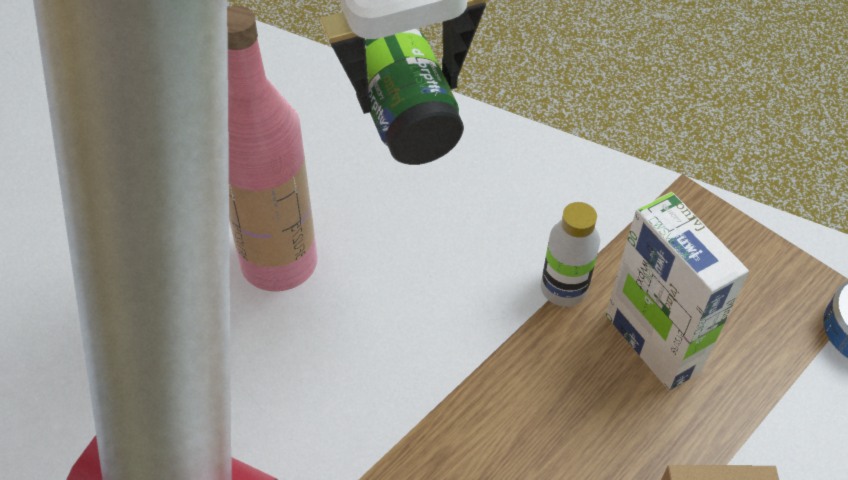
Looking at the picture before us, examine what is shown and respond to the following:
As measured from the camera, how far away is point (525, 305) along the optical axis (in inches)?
36.64

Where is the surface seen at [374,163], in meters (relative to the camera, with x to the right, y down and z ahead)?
(-0.052, -0.081, 1.038)

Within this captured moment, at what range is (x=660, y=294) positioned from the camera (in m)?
0.818

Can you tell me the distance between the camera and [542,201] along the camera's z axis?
100.8 centimetres

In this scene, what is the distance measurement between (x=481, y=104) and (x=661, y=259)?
0.365m

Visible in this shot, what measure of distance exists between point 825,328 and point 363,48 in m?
0.512

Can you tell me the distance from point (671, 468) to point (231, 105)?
0.442 metres

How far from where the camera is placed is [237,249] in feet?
2.996

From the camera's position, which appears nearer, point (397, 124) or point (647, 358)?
point (397, 124)

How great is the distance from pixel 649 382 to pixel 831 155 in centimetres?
165.6

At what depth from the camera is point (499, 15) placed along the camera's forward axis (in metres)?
2.607

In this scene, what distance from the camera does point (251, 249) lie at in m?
0.889

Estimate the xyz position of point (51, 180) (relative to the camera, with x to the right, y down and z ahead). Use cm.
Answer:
(-38.8, -6.2, 101.9)

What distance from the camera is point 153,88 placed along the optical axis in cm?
40.4

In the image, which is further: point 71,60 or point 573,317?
point 573,317

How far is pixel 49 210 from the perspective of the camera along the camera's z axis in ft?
3.264

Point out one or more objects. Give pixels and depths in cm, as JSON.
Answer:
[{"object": "jar", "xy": [411, 99], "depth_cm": 74.8}]

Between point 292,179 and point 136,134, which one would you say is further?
point 292,179
